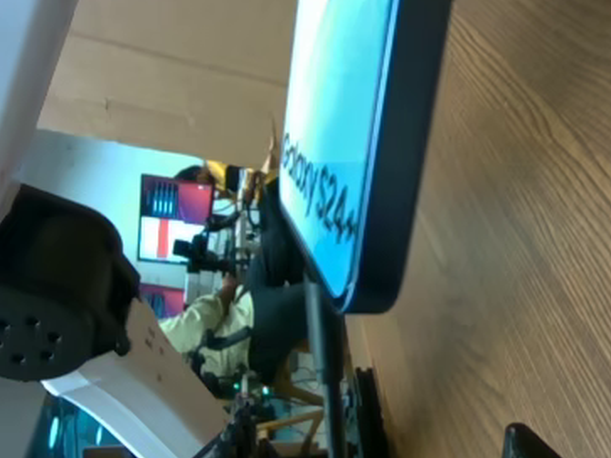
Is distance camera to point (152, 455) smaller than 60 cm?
Yes.
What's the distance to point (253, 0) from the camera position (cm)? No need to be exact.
75 cm.
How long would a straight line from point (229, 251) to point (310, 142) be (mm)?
2624 mm.
